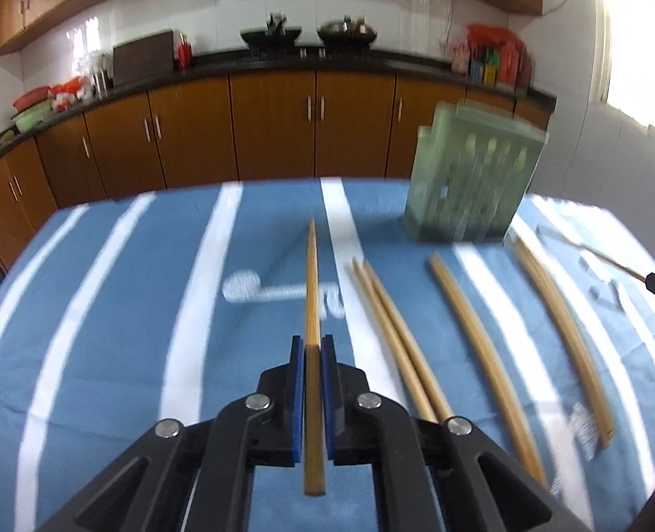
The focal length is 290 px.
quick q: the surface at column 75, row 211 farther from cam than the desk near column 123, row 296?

yep

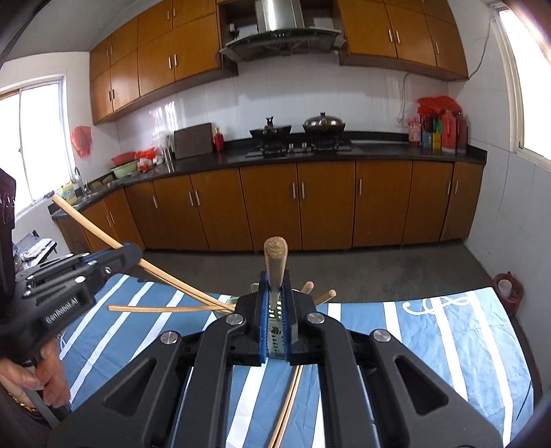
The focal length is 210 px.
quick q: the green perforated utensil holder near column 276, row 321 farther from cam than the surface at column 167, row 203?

nope

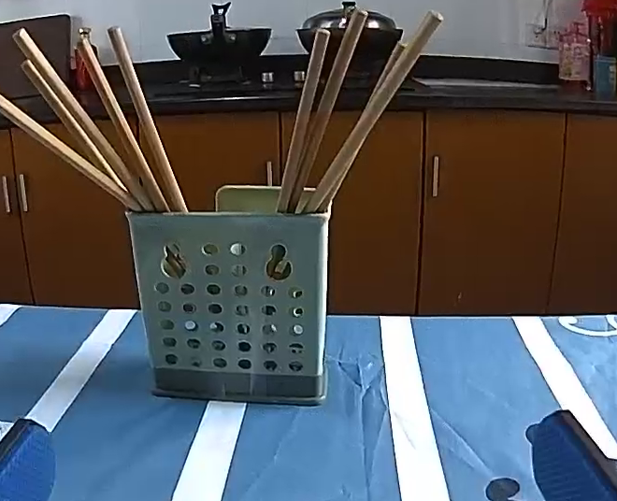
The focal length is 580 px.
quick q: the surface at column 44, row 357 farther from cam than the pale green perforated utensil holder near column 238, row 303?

yep

